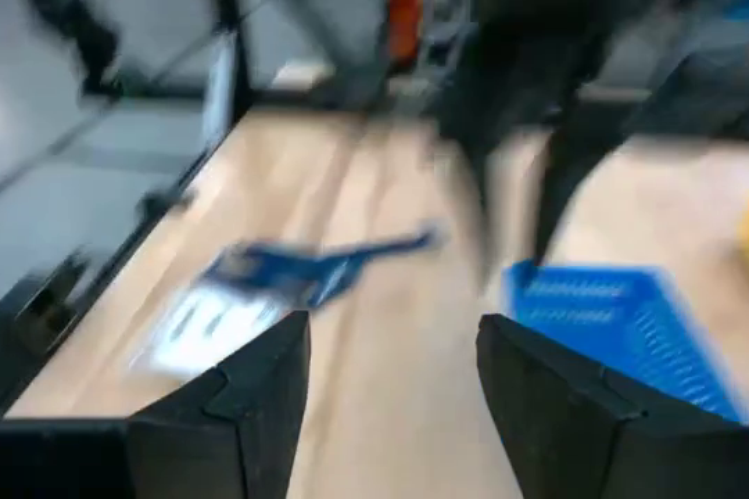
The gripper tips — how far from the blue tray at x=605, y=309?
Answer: The blue tray at x=605, y=309 is 31.0 centimeters away.
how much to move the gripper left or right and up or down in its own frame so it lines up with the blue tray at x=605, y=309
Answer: It's 19.2 centimeters to the right and 11.0 centimeters down.
